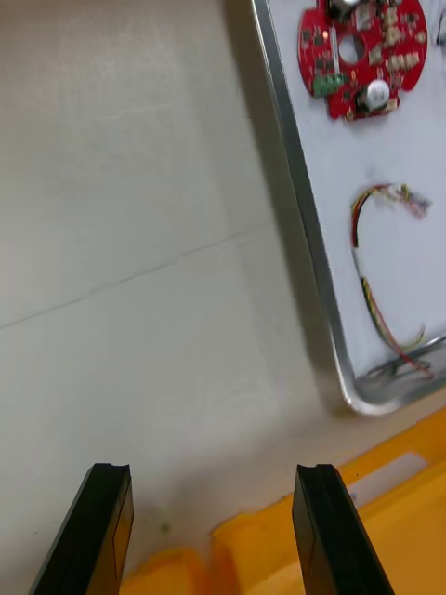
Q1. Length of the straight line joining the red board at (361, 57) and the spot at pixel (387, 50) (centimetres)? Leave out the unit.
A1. 1.7

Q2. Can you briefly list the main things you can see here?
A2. Red circuit board, bundle of wires, metal tray, yellow-orange bins, two dark gripper fingers

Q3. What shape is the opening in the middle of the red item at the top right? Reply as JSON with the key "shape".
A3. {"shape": "round"}

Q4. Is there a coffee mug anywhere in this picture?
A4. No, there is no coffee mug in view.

